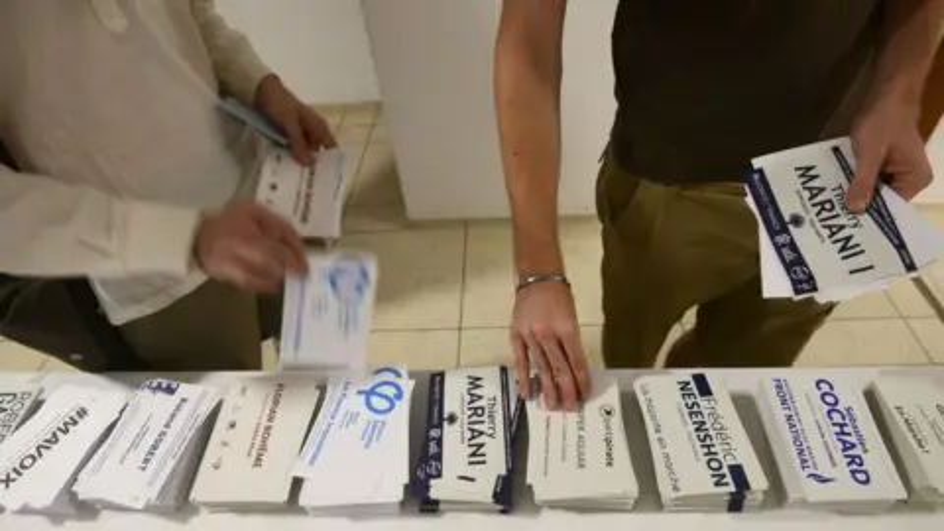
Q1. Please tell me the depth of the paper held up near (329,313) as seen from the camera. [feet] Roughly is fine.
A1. 4

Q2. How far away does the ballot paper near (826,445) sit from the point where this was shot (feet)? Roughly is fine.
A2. 4

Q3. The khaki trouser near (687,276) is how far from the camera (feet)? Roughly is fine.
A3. 5

